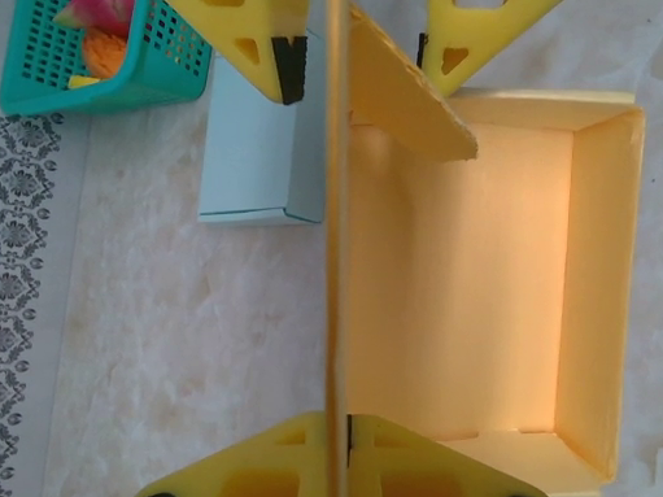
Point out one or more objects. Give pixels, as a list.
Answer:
- wall (336,200)

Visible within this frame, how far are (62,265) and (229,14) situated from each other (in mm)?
608

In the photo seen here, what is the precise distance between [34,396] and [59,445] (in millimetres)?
65

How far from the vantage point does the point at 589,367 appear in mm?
198

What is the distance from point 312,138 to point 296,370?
18.4cm

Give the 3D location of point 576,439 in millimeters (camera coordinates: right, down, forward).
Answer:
(100, 78, 204)

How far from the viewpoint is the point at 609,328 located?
188 mm

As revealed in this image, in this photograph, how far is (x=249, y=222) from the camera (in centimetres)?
42.8

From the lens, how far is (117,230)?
584 mm

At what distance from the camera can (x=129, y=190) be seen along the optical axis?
0.581 metres

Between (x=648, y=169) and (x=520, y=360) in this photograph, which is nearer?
(x=520, y=360)

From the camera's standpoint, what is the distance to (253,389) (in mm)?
429

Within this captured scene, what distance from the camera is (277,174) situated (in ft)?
1.283

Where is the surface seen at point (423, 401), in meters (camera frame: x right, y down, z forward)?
(0.038, 0.064, 0.211)

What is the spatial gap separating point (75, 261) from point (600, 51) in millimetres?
592

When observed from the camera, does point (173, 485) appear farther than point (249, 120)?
No

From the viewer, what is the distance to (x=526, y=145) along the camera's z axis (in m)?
0.205

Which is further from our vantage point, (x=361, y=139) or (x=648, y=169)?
(x=648, y=169)
